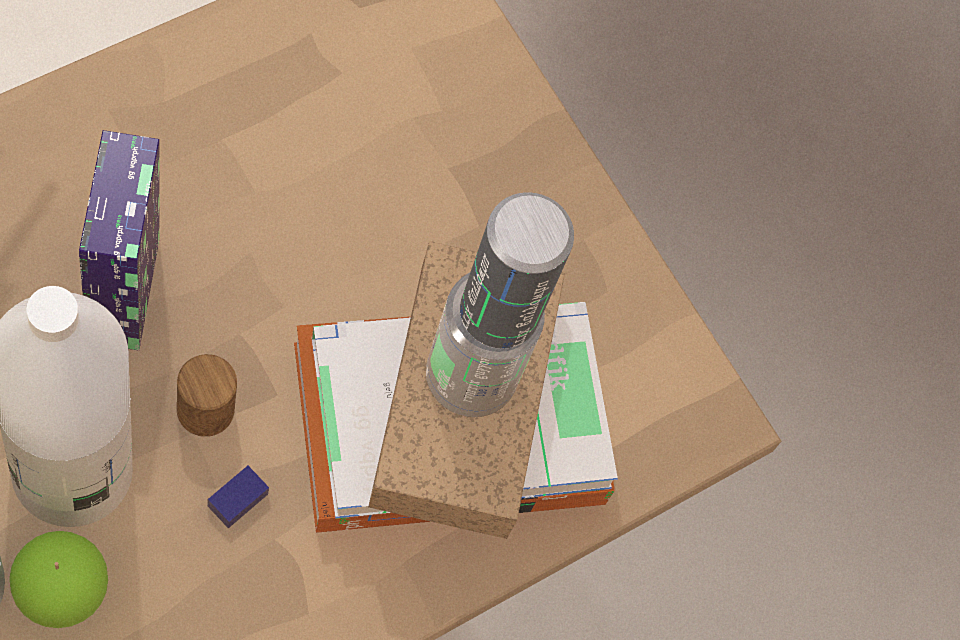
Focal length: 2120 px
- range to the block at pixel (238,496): 1.5 meters
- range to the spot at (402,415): 1.5 meters
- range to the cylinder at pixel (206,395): 1.5 meters
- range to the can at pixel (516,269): 1.3 meters
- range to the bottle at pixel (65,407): 1.3 meters
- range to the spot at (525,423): 1.5 meters
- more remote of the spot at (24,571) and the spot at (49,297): the spot at (24,571)
